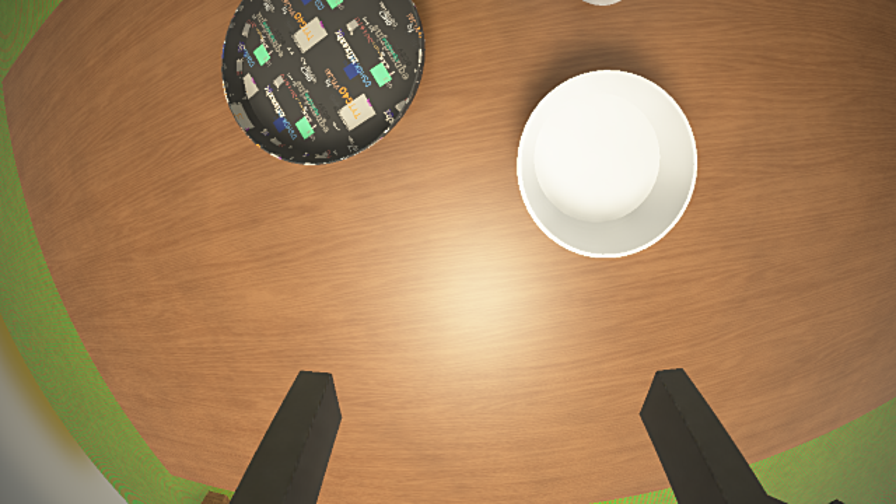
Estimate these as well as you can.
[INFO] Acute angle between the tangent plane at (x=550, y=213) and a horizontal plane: 69 degrees
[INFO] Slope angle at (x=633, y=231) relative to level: 71 degrees
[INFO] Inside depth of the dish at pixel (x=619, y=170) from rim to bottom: 32 mm
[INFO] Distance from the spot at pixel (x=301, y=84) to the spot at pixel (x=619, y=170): 223 mm
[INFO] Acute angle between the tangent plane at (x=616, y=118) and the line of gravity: 90 degrees
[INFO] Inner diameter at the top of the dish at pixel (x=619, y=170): 108 mm
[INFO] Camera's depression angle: 67 degrees
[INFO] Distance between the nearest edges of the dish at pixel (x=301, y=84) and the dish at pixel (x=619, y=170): 68 mm
